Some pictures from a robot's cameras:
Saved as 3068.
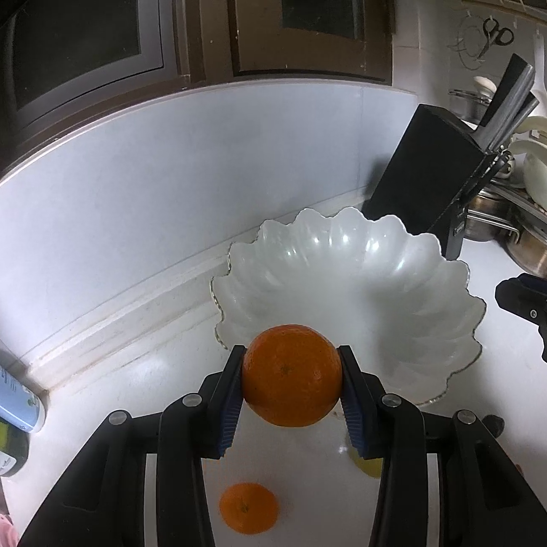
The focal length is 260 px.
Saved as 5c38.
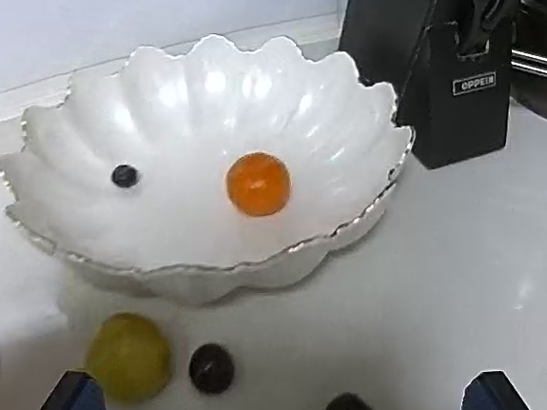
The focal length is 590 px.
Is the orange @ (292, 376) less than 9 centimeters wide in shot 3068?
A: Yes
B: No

A

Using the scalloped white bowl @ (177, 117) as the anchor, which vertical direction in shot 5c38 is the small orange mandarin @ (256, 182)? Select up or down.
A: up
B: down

B

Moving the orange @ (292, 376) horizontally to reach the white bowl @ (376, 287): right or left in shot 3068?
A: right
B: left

A

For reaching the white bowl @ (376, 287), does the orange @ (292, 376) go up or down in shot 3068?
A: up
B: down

A

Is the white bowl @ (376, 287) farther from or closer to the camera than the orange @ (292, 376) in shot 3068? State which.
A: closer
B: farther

B

